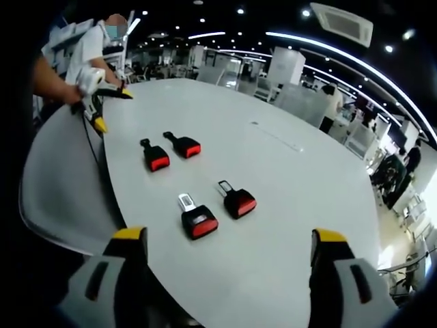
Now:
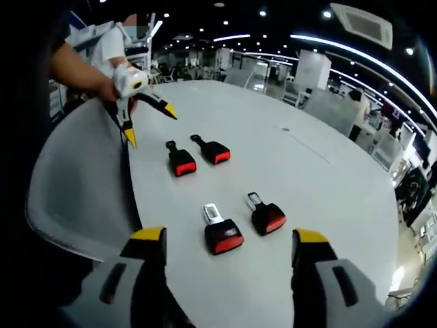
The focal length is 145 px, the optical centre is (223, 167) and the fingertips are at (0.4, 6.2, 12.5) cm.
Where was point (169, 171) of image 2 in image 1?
[145, 167]
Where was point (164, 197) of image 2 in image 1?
[141, 191]
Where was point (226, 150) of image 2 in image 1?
[197, 144]
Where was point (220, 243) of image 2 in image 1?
[197, 228]
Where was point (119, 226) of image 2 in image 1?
[102, 218]
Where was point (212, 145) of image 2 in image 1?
[183, 140]
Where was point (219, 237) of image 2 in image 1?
[196, 223]
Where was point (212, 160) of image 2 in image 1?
[184, 154]
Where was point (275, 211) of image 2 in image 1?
[245, 196]
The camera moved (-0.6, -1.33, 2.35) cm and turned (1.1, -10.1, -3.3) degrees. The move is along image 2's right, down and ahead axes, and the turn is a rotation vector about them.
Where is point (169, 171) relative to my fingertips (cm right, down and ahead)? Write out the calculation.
Match in image 1: (145, 167)
Lens distortion: small
Without the rotation = (145, 167) rotated by (-1.1, 10.1, 3.3) degrees = (175, 166)
Parallax in x = 175 - 169 = 6 px, too small to triangulate
Depth ≈ 31.2 cm
Right of the camera ≈ -12.1 cm
Down from the camera ≈ 0.9 cm
From the fingertips = (right, down, depth) - fingertips = (-12.1, 0.9, 31.2) - (0.4, 6.2, 12.5) = (-12.5, -5.3, 18.7) cm
If I closed now, would that point be between the fingertips? no
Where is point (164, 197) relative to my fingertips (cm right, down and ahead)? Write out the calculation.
Match in image 1: (141, 191)
Lens distortion: too large to triangulate
Depth ≈ 25.6 cm
Right of the camera ≈ -11.3 cm
Down from the camera ≈ 5.7 cm
From the fingertips = (right, down, depth) - fingertips = (-11.3, 5.7, 25.6) - (0.4, 6.2, 12.5) = (-11.7, -0.5, 13.1) cm
If I closed now, would that point be between the fingertips? no
